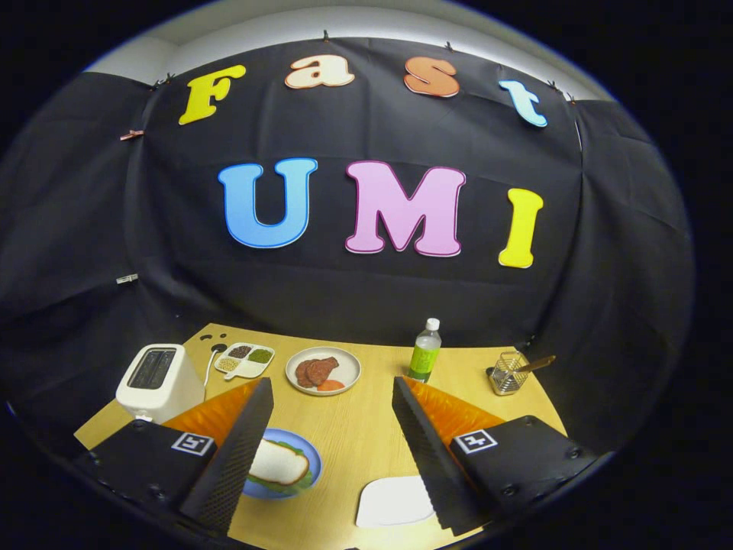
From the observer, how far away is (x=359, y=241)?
727mm

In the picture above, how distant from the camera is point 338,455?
0.356 m

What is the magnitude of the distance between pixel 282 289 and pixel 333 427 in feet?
1.707

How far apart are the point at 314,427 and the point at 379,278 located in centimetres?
50.9

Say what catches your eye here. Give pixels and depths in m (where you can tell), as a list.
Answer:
- pale round plate (322, 370): 0.597 m
- green bottle (424, 351): 0.546 m
- white toaster (157, 383): 0.288 m
- white tray (392, 502)
- clear glass holder (508, 373)
- blue plate (308, 451): 0.343 m

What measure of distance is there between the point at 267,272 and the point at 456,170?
697mm

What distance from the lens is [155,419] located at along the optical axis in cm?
22.4

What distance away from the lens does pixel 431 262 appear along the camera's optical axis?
0.742m

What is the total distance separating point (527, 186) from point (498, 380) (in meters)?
0.683

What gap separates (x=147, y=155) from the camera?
2.001ft

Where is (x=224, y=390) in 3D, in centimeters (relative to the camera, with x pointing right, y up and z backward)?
(-34.8, -33.3, -48.8)

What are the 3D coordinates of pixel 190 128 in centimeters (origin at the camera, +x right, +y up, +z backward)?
(-61.8, 64.1, -59.2)

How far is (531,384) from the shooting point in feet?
1.782

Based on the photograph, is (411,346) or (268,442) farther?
(411,346)

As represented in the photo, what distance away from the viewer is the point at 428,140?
24.54 inches

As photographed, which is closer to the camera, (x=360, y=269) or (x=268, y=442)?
(x=268, y=442)

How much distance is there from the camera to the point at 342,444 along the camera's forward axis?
1.275 ft

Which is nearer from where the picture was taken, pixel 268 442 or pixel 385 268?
pixel 268 442
